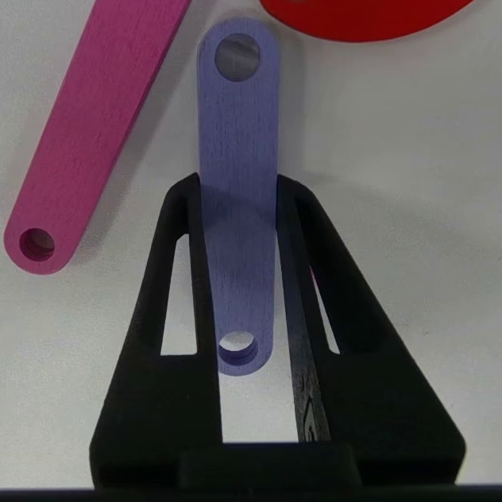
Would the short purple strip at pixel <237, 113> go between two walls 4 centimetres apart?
Yep.
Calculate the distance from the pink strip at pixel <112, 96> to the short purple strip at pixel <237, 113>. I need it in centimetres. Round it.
Approx. 3 centimetres.
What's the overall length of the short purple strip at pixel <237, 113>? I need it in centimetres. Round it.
Approx. 8 centimetres.
